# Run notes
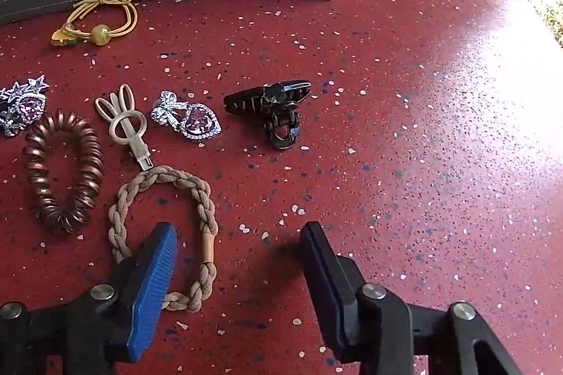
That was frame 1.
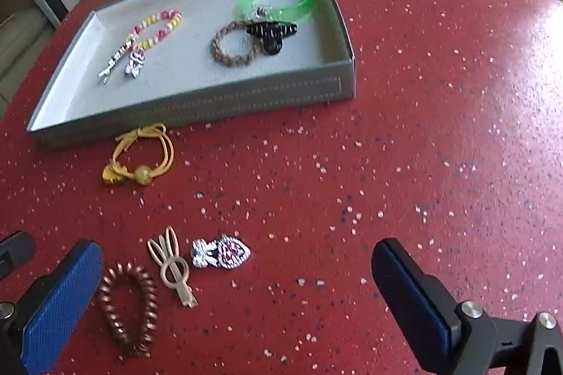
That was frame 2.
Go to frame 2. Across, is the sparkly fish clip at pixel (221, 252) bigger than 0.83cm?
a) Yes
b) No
a) Yes
